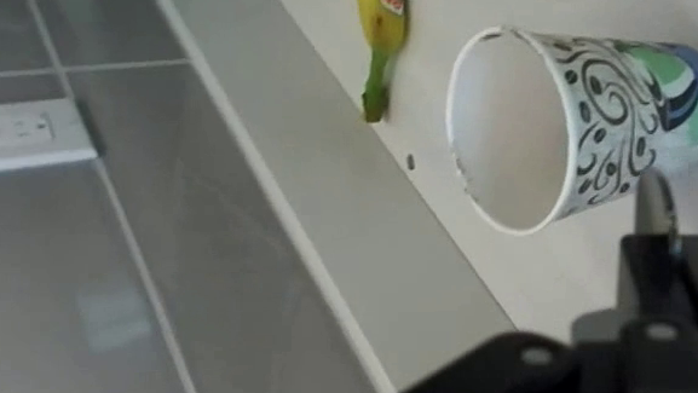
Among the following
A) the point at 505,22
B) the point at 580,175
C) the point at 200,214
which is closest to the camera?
the point at 580,175

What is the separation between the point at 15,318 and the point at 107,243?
0.076 m

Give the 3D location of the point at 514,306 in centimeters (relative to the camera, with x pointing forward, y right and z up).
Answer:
(57.3, 10.9, -7.2)

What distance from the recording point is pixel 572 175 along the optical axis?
329 millimetres

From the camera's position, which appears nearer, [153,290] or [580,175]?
[580,175]

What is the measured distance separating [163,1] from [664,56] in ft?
1.840

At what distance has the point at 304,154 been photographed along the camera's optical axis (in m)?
0.687

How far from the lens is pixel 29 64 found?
0.735m

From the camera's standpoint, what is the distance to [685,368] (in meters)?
0.113

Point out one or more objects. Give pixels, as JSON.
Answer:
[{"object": "thin metal utensil", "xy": [656, 203]}]

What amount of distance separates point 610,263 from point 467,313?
12.9cm

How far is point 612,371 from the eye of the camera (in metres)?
0.118

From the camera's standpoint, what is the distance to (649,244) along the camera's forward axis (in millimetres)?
155

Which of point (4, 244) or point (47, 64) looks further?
point (47, 64)

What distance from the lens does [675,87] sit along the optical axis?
0.360 m

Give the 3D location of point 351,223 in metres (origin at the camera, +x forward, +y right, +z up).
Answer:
(0.634, 0.003, -0.019)

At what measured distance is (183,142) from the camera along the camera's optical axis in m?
0.688

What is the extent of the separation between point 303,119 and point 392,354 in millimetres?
243
